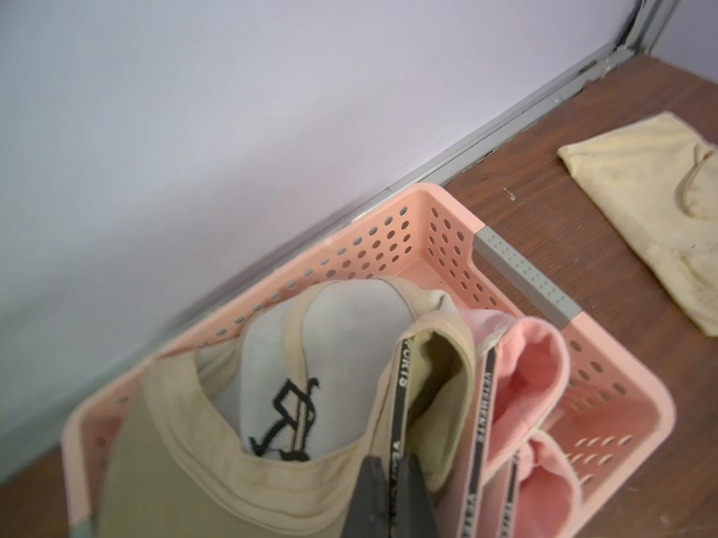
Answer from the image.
Input: What's the range from the camera to the pink basket at (450, 204)?
[A] 4 inches
[B] 19 inches
[C] 2 inches
[D] 9 inches
Output: [D] 9 inches
Input: Between the pink basket at (450, 204) and pixel (46, 350), how far is it?
[A] 25 inches
[B] 48 inches
[C] 90 inches
[D] 13 inches
Output: [D] 13 inches
Input: Say the depth of pixel (330, 23).
[A] 33 inches
[B] 17 inches
[C] 65 inches
[D] 9 inches
Output: [D] 9 inches
Input: Looking at this photo, what's the depth of pixel (456, 222)?
[A] 16 inches
[B] 9 inches
[C] 5 inches
[D] 3 inches
Output: [B] 9 inches
Input: Find the depth of pixel (450, 153).
[A] 14 inches
[B] 25 inches
Output: [A] 14 inches
